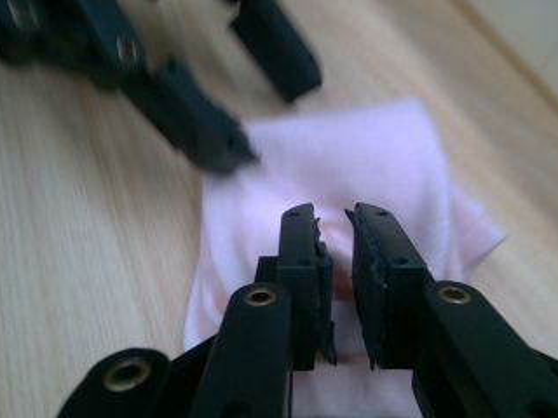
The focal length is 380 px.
Looking through the camera, the cloth near (344,164) is about 10.7 centimetres away.
From the lens, the spot at (471,195) is about 14.0 centimetres away.
The depth at the spot at (506,91) is 16.5 centimetres.
Along the camera's viewing axis, the spot at (20,164) is 15.1 centimetres out.
The vector from the cloth near (344,164) to the spot at (300,296) has a length of 5.3 centimetres.
The image puts the spot at (114,136) at a depth of 15.6 centimetres.
